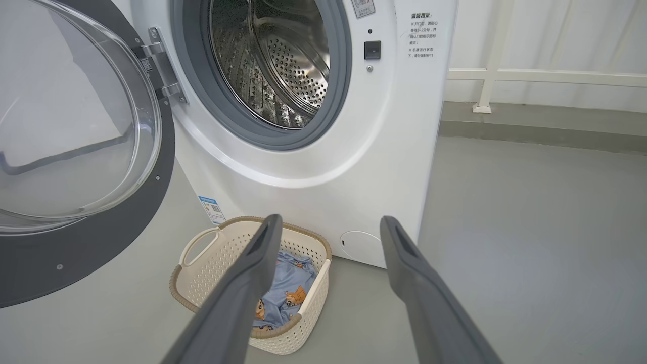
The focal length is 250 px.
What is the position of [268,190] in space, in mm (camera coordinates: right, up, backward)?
(-116, -18, -542)

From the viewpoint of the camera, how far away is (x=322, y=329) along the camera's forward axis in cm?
48.9

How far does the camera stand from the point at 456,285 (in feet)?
1.73

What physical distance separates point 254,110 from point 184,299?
1.235 ft

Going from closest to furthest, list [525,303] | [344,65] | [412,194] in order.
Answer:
[344,65] → [412,194] → [525,303]

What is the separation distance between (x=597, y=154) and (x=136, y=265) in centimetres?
153.1

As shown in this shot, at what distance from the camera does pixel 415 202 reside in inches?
16.14

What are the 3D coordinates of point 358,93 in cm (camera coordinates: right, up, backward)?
(5.1, 12.8, -36.1)

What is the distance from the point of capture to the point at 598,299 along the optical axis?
1.515 ft

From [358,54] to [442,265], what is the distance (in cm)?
48.6

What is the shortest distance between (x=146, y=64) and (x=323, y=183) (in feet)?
1.22

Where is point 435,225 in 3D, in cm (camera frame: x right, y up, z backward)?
(30.2, -11.6, -66.7)

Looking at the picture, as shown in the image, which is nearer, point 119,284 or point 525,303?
point 525,303

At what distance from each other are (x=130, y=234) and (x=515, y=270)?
748 millimetres

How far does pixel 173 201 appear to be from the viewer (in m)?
0.90

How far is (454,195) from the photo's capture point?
0.75 m

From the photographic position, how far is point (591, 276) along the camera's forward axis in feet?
1.64

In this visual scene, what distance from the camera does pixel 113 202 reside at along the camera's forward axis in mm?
369

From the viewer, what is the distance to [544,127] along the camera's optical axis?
35.27 inches

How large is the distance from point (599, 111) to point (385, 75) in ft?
3.91

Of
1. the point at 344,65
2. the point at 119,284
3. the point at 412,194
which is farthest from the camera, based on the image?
the point at 119,284

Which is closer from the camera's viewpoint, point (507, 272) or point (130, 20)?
point (130, 20)

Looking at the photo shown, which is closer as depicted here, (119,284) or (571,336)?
(571,336)
